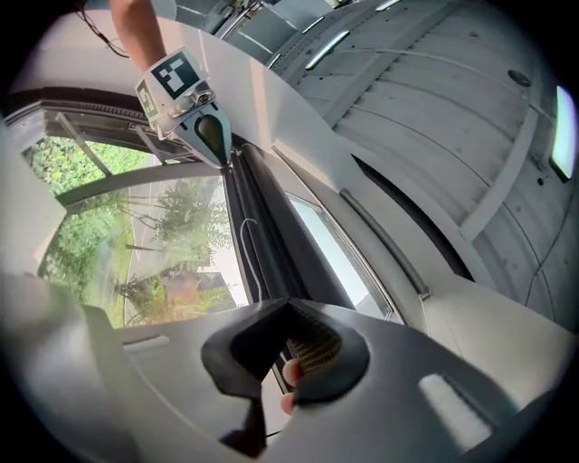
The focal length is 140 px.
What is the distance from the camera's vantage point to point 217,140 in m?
0.192

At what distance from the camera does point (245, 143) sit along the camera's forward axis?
41.8 centimetres

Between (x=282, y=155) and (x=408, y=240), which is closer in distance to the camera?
(x=282, y=155)

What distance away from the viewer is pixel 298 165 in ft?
1.925

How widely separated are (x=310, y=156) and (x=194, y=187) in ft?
1.594

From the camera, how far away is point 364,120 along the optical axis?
1.146m

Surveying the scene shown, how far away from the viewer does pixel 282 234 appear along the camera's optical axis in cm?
19.8

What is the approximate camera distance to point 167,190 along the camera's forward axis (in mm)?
314

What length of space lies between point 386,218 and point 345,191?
1.040 ft

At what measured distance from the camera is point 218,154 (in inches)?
7.82

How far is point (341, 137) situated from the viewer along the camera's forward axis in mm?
1094

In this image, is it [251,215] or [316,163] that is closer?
[251,215]

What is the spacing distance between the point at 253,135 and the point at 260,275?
467mm

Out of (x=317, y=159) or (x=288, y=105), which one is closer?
(x=288, y=105)

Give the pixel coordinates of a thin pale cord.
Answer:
(251, 269)

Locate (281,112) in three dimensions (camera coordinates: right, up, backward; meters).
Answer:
(-0.021, 0.404, -0.380)

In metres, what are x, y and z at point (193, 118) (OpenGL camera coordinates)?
(-0.141, 0.168, -0.146)

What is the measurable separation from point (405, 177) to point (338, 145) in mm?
556
